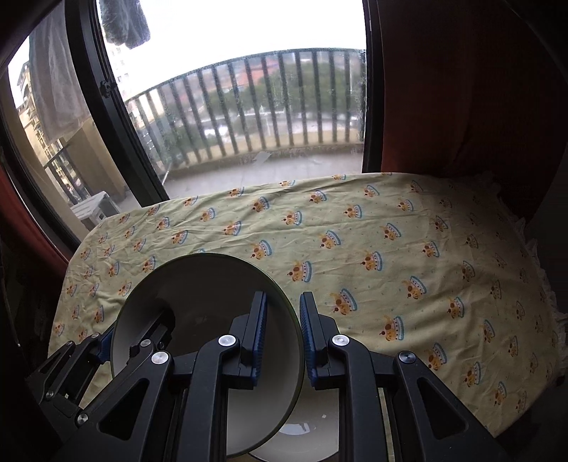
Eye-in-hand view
lens-to-spot at pixel (x=363, y=244) distance ... 35.0 centimetres
lens-to-spot at pixel (x=103, y=203) distance ... 123.6 centimetres
lens-to-spot at pixel (x=197, y=344) distance ... 13.6 centimetres
lens-to-white bowl @ (x=312, y=430) distance ... 18.8 centimetres
